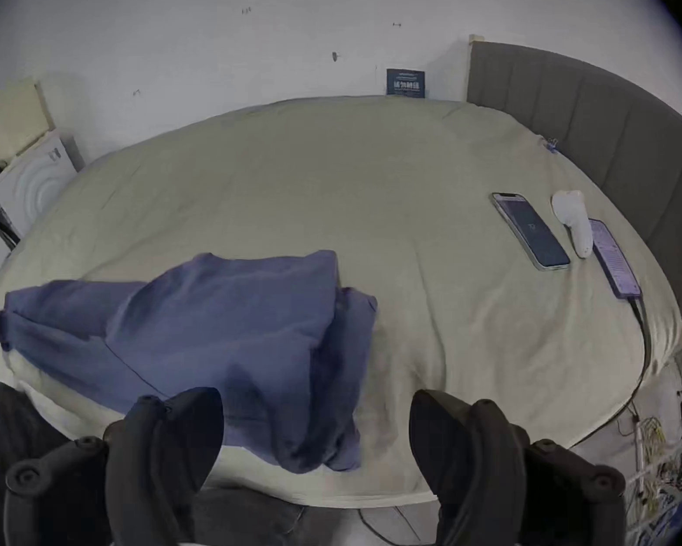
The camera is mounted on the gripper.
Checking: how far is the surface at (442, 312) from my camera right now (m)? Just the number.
0.209
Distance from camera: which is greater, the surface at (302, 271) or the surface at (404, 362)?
surface at (302, 271)
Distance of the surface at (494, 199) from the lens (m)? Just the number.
0.316
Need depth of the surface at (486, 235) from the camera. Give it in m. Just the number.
0.271
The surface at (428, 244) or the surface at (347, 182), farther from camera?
surface at (347, 182)
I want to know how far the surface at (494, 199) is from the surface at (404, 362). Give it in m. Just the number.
0.284
